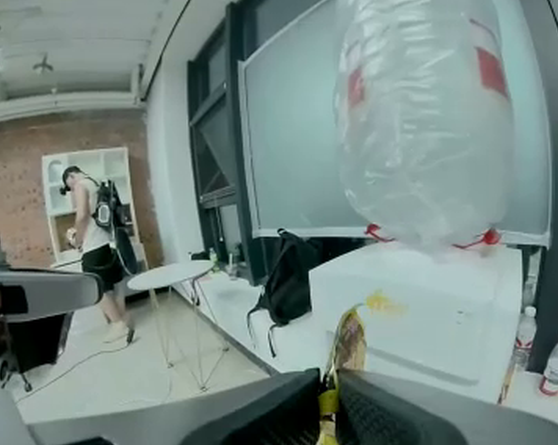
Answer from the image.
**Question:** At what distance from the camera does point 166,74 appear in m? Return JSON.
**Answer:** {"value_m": 2.37}

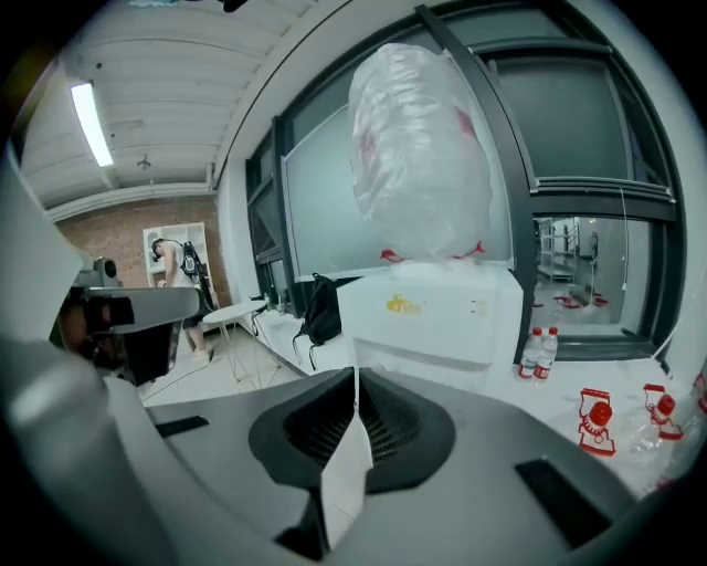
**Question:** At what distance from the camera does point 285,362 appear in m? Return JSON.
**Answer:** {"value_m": 1.48}

